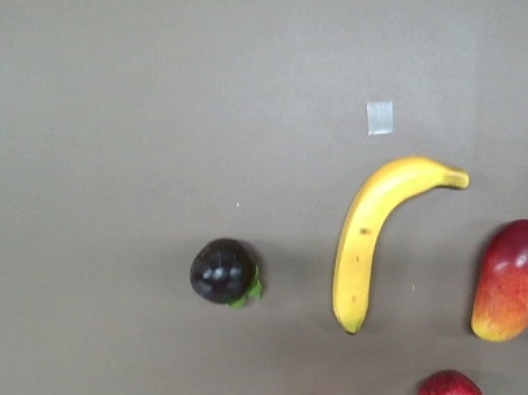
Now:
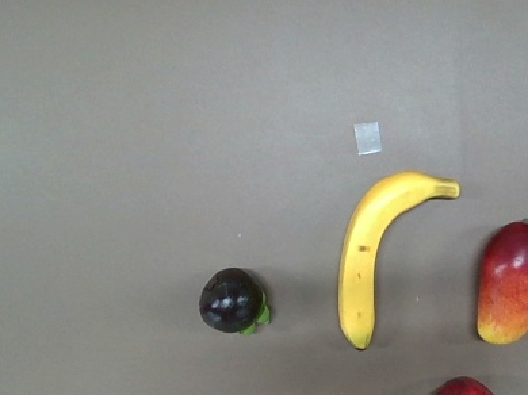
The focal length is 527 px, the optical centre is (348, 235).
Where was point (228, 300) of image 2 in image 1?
[220, 271]
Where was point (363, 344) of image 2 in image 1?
[354, 328]
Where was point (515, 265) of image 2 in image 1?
[517, 264]
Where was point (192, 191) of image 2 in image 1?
[193, 154]
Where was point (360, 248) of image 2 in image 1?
[362, 230]
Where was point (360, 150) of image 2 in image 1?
[371, 130]
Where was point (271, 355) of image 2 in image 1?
[259, 330]
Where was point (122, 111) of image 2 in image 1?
[126, 63]
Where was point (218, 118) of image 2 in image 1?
[226, 81]
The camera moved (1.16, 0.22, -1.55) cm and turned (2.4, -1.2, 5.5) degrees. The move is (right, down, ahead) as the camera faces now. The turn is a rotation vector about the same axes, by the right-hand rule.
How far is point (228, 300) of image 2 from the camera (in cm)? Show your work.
In image 1: (220, 271)
Lens distortion: small
Corrected for the turn = (220, 271) rotated by (-2.4, 1.2, -5.5) degrees = (236, 305)
Parallax in x = 236 − 228 = 8 px, too small to triangulate
Depth ≈ 48.8 cm
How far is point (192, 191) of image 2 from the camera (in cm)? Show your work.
In image 1: (193, 154)
Lens distortion: small
Corrected for the turn = (193, 154) rotated by (-2.4, 1.2, -5.5) degrees = (200, 191)
Parallax in x = 200 − 192 = 8 px, too small to triangulate
Depth ≈ 53.1 cm
